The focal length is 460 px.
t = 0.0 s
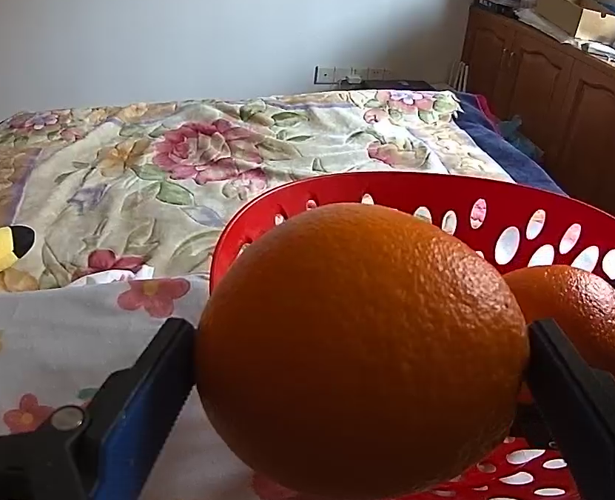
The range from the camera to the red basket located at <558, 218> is 0.27 m.
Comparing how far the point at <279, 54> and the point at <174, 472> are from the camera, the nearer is the point at <174, 472>.
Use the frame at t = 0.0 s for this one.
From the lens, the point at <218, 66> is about 1.87 m away.
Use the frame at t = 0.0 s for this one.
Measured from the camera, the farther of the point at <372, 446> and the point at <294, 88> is the point at <294, 88>.
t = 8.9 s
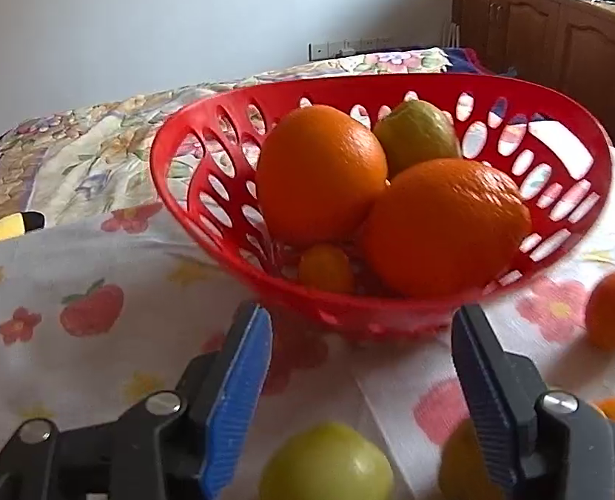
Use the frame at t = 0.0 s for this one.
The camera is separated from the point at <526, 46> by 1.59 m.
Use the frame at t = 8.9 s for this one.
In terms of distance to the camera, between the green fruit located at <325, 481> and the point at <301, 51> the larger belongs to the point at <301, 51>.
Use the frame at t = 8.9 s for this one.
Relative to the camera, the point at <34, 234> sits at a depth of 0.34 m.
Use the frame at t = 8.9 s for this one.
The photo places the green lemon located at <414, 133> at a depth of 0.27 m.
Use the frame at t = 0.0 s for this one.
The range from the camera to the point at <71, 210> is 0.82 m.
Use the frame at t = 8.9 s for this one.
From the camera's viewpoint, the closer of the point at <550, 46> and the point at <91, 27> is the point at <550, 46>.
